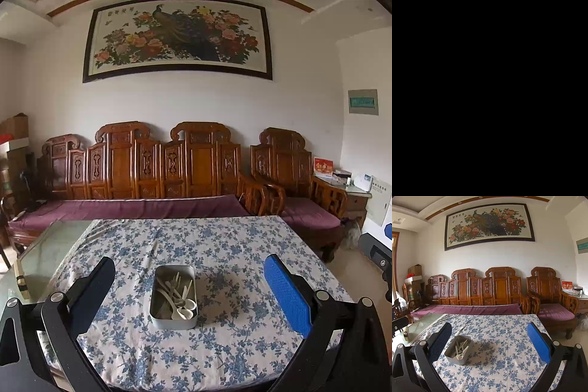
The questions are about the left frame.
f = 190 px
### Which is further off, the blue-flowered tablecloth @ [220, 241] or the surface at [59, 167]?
the surface at [59, 167]

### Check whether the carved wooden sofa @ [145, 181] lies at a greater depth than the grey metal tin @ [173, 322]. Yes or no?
yes

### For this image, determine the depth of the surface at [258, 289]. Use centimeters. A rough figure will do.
around 52 cm

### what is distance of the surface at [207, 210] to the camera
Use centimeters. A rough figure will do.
around 130 cm

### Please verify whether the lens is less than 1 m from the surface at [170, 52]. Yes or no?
no

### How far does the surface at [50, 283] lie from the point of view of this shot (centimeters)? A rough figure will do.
around 45 cm

